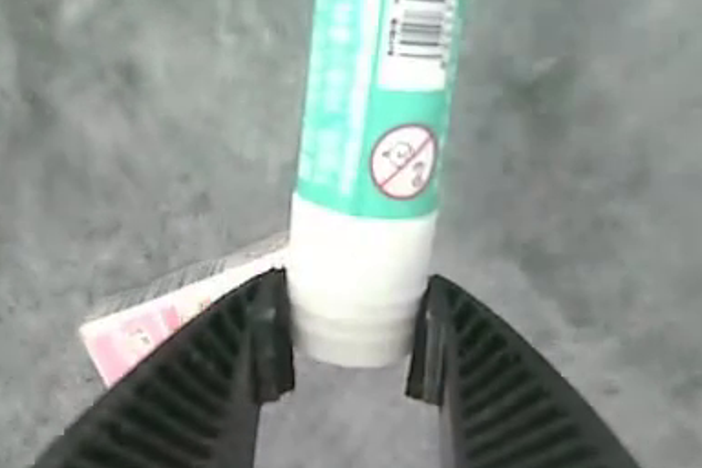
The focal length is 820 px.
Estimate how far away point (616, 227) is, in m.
0.195
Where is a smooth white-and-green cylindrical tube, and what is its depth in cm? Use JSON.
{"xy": [397, 44], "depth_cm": 11.2}
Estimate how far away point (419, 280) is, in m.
0.126
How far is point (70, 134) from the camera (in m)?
0.182
